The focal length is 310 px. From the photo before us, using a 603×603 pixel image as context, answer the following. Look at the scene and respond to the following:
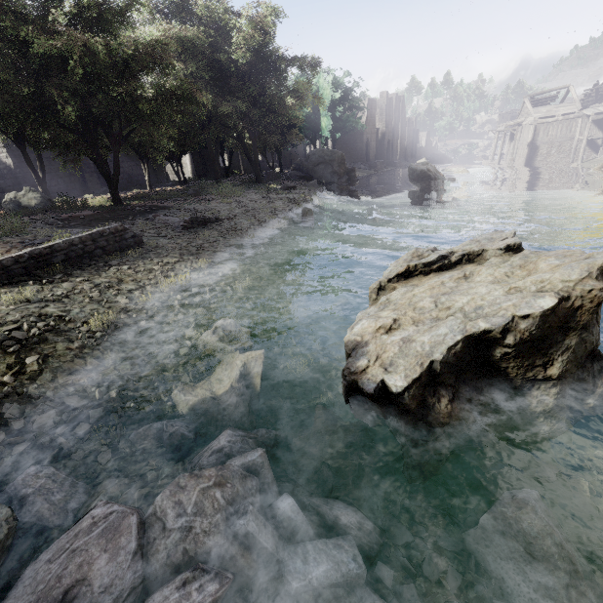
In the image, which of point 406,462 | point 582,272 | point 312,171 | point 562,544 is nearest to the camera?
point 562,544

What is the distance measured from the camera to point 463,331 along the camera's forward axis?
328cm

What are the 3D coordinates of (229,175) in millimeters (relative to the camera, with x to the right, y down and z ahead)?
(-9543, -16808, 41419)

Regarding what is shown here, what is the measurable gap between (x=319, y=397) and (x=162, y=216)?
10296 millimetres

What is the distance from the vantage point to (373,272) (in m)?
10.2

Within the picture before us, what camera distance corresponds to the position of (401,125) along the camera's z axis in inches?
2626

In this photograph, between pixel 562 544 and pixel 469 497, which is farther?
pixel 469 497

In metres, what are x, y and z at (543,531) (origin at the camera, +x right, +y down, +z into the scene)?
(2.09, 1.98, 2.71)

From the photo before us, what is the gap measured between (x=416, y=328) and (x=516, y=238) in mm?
2644

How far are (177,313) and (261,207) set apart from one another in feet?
36.8

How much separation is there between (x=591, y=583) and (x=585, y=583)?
34cm

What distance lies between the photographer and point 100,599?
2.35m

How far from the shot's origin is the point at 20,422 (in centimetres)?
371

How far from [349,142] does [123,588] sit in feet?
198

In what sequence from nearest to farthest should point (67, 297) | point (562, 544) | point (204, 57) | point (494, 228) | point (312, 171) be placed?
point (562, 544) → point (67, 297) → point (494, 228) → point (204, 57) → point (312, 171)

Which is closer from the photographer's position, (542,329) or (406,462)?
(542,329)

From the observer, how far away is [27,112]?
11089 mm

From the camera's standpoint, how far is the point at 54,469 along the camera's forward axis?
3377mm

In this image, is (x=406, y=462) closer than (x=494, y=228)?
Yes

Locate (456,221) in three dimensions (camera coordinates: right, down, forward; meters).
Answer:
(9.05, -4.71, 18.32)

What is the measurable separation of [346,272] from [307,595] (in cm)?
814

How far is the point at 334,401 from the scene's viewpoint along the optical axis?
16.2 feet

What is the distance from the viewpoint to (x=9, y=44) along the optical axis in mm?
9295
